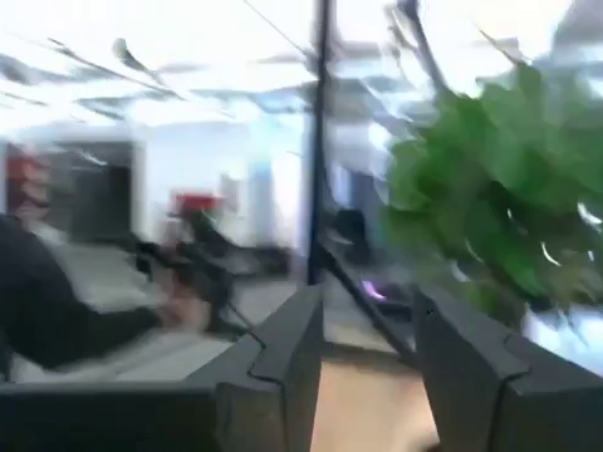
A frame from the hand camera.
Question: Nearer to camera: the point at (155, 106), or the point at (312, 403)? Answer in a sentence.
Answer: Between the point at (155, 106) and the point at (312, 403), the one closer to the camera is the point at (312, 403).

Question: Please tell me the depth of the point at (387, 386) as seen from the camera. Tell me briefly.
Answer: Measured from the camera, the point at (387, 386) is 72.2cm away.

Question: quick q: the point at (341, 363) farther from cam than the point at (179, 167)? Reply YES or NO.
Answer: NO

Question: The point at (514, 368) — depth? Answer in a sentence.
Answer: In this image, the depth of the point at (514, 368) is roughly 6.0cm.

